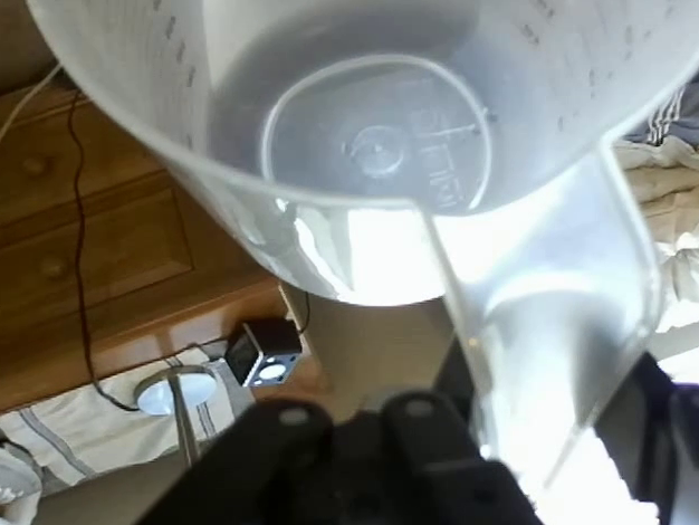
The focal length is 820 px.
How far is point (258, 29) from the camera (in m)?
0.238
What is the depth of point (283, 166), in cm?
24.8
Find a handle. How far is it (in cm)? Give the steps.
Pixel: (546, 258)
Endpoints: (462, 344), (658, 297)
Span in the image = √((658 − 462)² + (344 − 297)²) = 202 px
True span ≈ 3.4 cm
Depth = focal length × true span ÷ span in the image = 820 × 3.4 ÷ 202 = 13.8 cm
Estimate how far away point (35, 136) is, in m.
1.515
